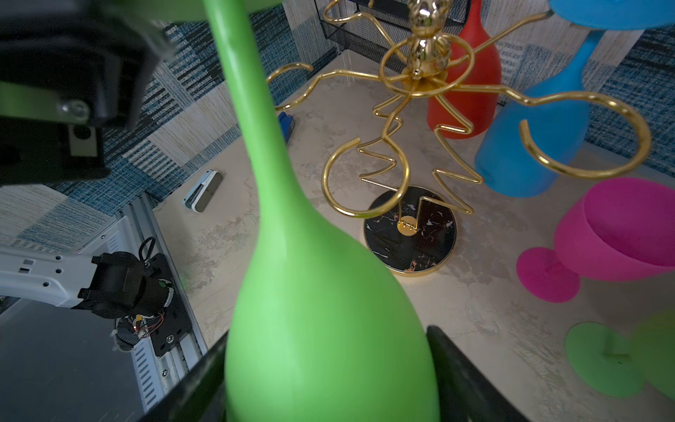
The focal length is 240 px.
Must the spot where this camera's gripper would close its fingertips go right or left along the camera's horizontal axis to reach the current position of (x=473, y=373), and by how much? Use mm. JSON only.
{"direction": "right", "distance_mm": 42}

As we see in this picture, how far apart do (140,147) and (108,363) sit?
1.457 ft

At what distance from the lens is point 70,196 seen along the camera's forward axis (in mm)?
555

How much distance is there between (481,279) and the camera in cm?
36.4

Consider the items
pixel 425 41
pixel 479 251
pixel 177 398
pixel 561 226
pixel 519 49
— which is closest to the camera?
pixel 177 398

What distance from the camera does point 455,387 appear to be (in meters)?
0.072

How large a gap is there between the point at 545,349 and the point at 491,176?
233 millimetres

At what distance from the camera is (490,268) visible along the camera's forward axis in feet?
1.207

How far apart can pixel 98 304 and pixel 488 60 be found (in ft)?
1.950

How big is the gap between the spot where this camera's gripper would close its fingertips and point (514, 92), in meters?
0.162

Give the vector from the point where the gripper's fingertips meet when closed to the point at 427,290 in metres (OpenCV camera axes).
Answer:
(0.150, 0.071, 0.282)

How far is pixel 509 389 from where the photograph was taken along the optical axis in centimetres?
30.2

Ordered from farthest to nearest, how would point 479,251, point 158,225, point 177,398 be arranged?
point 158,225
point 479,251
point 177,398

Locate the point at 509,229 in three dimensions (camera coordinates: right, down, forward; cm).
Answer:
(28.7, 3.2, 38.7)

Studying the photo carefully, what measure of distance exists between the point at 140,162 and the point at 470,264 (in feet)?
2.550

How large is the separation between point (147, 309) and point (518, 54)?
818 mm

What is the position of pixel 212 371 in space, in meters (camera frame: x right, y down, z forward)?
(-0.037, 0.047, 0.073)

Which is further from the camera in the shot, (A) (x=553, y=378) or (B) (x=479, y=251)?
(B) (x=479, y=251)

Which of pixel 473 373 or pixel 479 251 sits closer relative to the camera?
pixel 473 373

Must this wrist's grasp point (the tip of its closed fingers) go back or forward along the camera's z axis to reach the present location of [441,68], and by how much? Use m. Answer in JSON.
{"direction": "forward", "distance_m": 0.079}

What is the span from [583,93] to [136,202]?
2.771ft

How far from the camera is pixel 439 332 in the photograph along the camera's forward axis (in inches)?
3.43

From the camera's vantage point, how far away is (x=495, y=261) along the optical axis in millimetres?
371

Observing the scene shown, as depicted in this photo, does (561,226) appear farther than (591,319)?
No

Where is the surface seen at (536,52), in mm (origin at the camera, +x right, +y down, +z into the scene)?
(364, -261, 426)

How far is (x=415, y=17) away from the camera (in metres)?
0.153

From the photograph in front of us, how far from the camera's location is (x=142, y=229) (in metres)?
0.590
